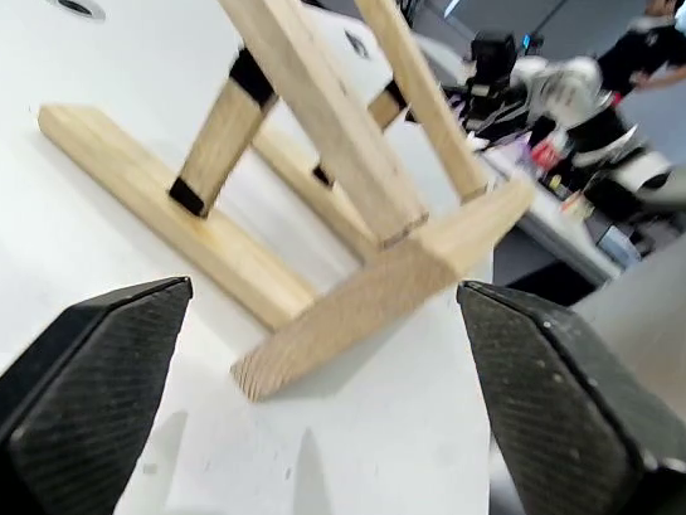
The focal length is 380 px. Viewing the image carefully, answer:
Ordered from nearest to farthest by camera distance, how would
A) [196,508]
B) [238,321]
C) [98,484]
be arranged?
[98,484] < [196,508] < [238,321]

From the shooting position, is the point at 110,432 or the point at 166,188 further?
the point at 166,188

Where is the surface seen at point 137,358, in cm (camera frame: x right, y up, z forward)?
(-4.1, -2.0, 7.4)

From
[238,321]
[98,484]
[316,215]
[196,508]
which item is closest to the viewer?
[98,484]

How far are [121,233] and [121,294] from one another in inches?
7.19

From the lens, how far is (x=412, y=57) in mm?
337

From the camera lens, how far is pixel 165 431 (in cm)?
17.3

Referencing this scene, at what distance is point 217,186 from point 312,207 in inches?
5.92

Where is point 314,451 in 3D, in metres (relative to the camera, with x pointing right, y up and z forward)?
(-0.016, -0.109, 0.210)

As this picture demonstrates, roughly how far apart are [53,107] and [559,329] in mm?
306

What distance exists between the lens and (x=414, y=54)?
0.339 meters

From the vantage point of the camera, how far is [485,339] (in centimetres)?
8.6

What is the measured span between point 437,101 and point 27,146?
0.309 m

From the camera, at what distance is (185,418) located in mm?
182

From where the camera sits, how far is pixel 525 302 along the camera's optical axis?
7.4 cm

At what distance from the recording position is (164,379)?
9.0 cm

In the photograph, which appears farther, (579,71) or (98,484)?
(579,71)

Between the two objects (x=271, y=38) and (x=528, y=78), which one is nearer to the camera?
(x=271, y=38)

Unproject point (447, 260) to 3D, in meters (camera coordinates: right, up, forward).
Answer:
(0.040, -0.001, 0.146)

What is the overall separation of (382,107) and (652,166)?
13.93 inches

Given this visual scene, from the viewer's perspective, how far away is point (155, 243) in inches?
9.56

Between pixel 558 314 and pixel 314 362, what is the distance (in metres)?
0.136

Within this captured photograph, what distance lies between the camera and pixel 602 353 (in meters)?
0.060
